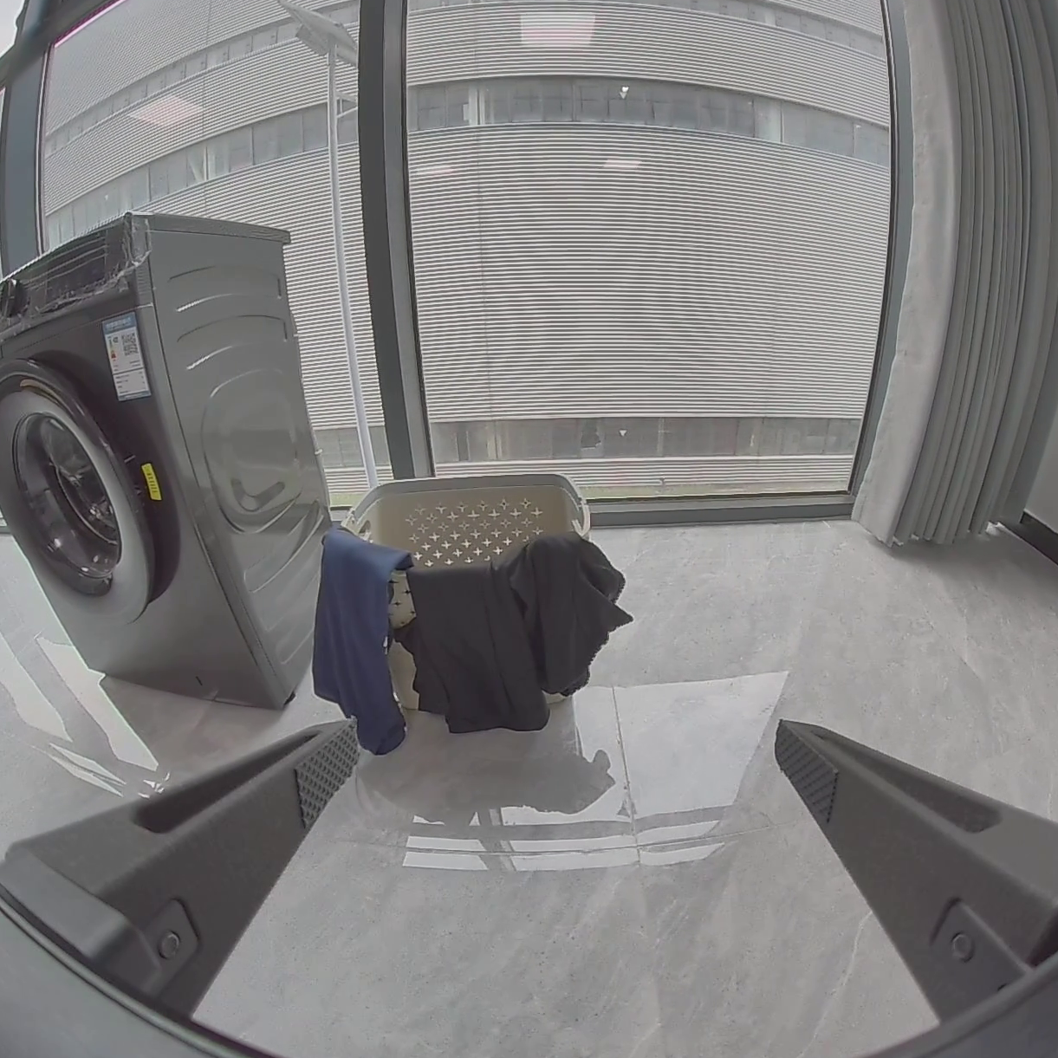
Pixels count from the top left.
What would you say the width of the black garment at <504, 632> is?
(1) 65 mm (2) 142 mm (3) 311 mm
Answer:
(3)
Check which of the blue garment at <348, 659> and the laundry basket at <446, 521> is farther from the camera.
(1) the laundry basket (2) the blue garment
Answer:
(1)
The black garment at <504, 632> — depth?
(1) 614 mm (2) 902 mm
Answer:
(1)
